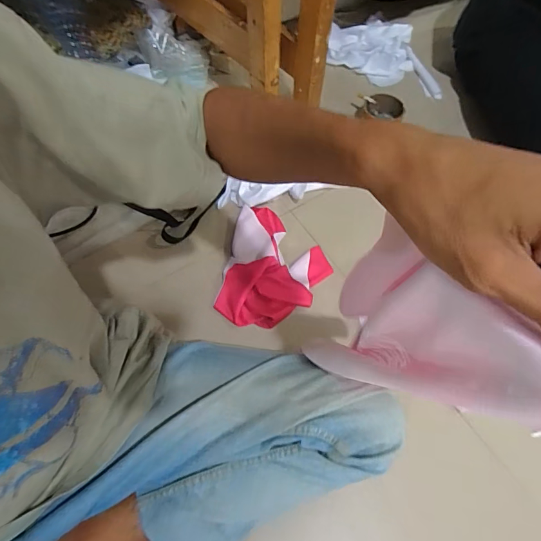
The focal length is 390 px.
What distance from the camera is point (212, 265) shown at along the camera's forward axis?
659mm

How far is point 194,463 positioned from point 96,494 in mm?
102

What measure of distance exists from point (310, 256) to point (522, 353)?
49.6 cm

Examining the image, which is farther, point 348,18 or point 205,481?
point 348,18

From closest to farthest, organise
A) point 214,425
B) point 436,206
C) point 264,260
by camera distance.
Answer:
point 436,206, point 214,425, point 264,260

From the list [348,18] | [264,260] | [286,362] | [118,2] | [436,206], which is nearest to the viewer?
[436,206]

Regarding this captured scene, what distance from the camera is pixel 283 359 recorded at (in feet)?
1.62

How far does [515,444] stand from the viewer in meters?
0.52

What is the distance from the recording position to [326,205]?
2.368 feet

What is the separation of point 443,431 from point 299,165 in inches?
17.67

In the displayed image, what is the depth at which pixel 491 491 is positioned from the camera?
50.5 cm

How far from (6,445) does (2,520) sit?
0.09 metres

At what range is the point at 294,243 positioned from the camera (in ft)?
2.30

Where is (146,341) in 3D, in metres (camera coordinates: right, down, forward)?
(-0.151, 0.087, 0.478)

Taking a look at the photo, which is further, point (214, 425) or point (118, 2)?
point (118, 2)

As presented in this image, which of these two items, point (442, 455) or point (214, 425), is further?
point (442, 455)

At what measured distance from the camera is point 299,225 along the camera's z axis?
2.330ft

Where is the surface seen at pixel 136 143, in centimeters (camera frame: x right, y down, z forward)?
(-9.4, -8.9, 27.5)

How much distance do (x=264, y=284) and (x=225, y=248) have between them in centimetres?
10.6

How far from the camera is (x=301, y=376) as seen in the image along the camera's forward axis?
18.61 inches

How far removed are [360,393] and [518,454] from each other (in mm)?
252

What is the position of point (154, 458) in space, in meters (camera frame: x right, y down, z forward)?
(-0.127, 0.207, 0.429)

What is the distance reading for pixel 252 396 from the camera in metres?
0.46
